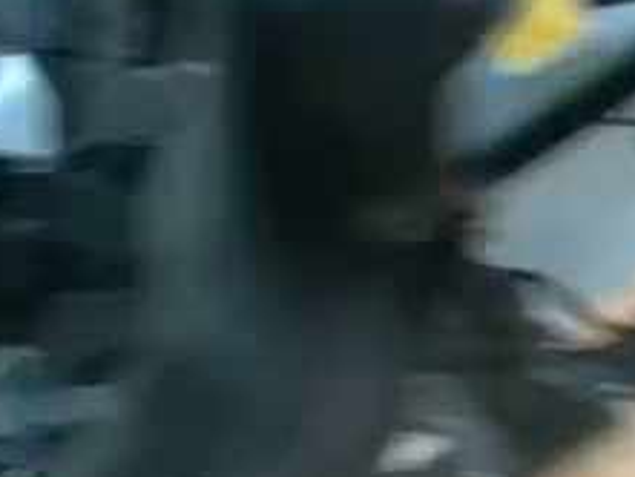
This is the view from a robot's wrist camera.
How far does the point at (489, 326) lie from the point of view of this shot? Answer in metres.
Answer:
roughly 0.631 m
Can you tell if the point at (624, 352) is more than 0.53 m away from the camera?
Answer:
yes
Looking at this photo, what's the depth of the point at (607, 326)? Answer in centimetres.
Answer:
roughly 75.1 cm
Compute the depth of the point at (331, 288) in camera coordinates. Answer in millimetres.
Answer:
roughly 175 mm
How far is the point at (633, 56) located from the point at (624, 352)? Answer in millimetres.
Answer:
roughly 402 mm
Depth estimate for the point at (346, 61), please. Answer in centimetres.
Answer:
roughly 16.4 cm
